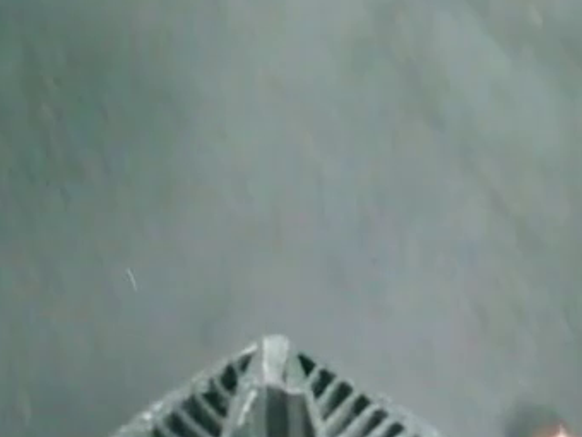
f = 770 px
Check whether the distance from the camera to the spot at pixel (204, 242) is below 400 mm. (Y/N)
Y

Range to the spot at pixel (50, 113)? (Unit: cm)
~23.0 cm

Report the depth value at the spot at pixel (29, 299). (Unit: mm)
~219 mm

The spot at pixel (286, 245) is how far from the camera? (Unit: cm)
~21.8 cm

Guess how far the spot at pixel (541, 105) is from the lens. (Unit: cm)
~22.3 cm

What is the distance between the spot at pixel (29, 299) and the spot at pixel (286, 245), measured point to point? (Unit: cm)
~7.1 cm

